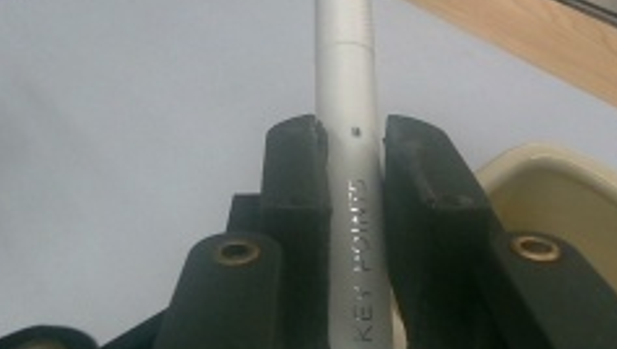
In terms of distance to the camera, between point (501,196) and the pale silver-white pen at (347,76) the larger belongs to point (501,196).
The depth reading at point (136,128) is 31 centimetres.
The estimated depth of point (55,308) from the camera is 25 centimetres.
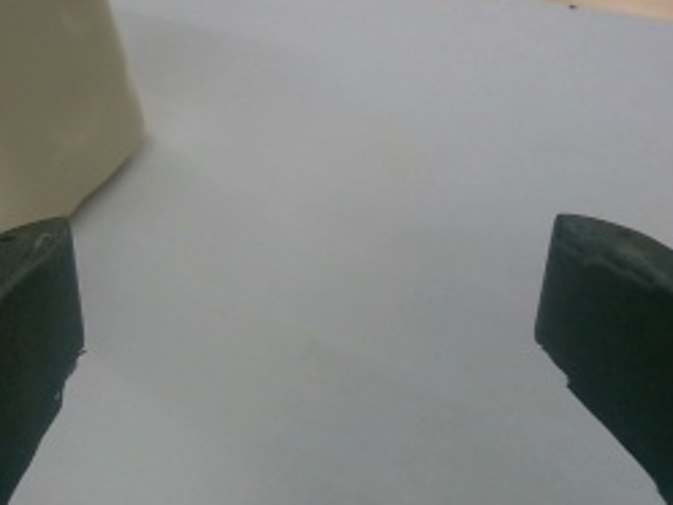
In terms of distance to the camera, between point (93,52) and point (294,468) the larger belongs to point (93,52).
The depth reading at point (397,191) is 24 centimetres.
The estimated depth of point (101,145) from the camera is 22 centimetres.
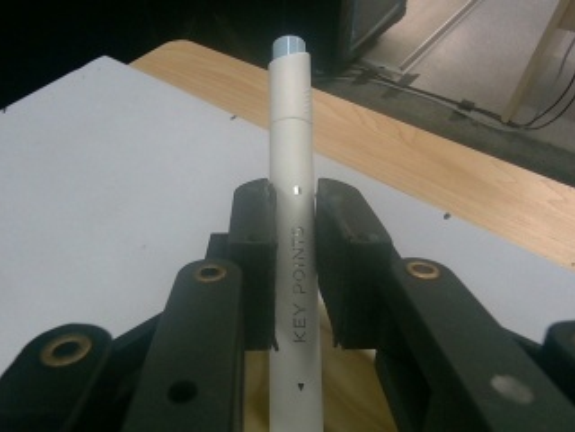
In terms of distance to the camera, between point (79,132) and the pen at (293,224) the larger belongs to point (79,132).
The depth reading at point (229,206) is 29 centimetres.
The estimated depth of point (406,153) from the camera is 35 centimetres.
